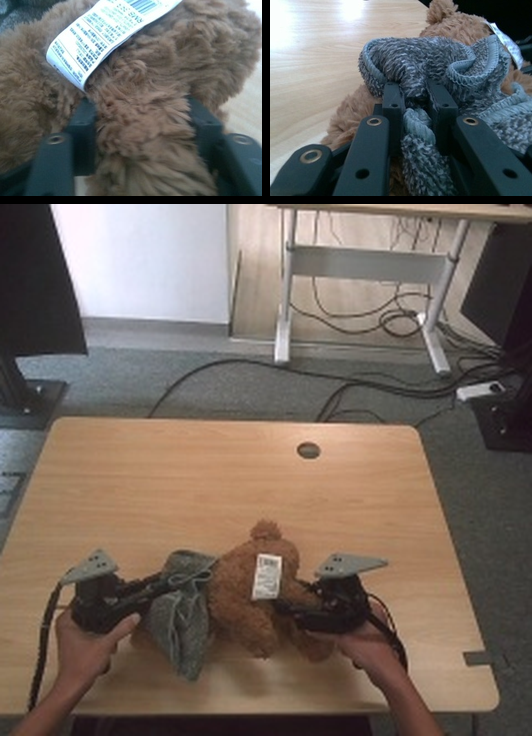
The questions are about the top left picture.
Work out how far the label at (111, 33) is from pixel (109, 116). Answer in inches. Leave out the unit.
1.5
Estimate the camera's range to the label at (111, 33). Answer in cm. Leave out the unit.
8.7
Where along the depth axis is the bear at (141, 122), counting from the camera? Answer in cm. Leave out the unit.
8.1
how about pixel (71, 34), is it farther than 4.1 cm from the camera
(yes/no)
yes
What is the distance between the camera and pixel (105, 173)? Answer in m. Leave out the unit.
0.075
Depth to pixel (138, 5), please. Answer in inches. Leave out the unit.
3.5
